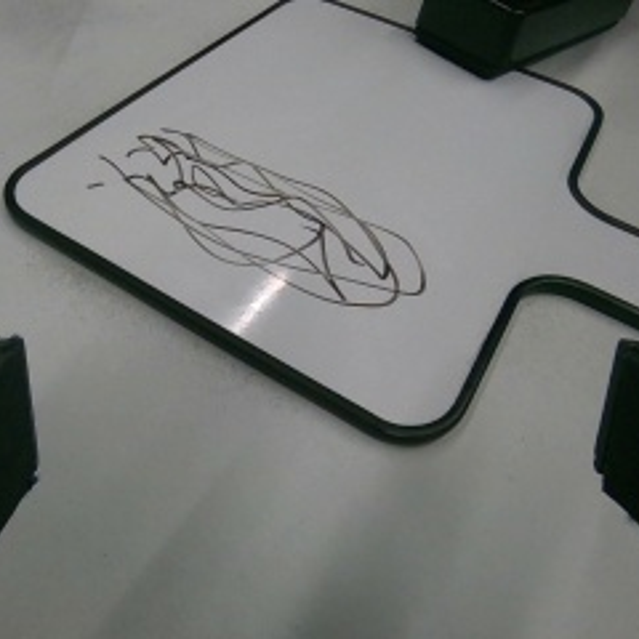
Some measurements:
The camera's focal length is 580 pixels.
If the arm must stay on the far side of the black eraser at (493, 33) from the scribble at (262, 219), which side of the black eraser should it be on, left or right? Right
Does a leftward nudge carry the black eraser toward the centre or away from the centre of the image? Toward the centre
